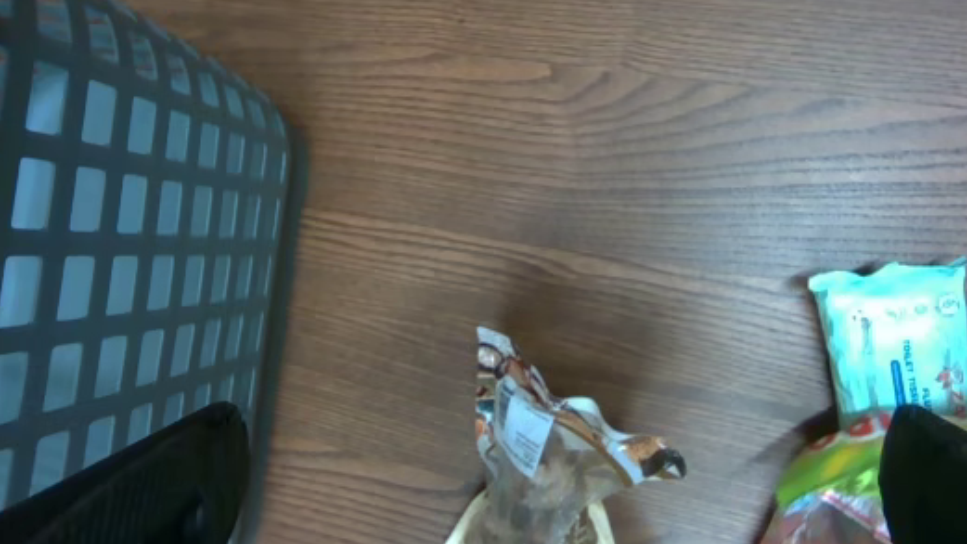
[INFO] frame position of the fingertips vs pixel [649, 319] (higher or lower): lower
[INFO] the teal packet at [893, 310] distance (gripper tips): 294 millimeters
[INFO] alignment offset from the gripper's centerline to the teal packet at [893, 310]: 183 millimeters to the right; 112 millimeters down
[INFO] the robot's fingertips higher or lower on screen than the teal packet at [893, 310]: lower
